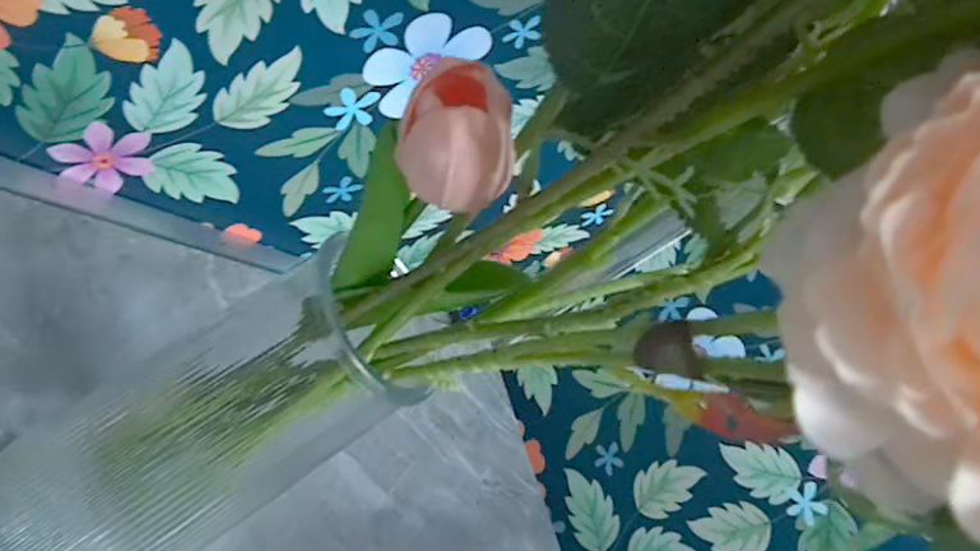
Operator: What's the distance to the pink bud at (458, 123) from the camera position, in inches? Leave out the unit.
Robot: 8.1
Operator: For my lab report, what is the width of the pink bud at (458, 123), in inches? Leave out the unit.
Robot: 1.1
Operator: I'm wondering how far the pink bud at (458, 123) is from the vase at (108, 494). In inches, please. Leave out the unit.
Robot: 9.5
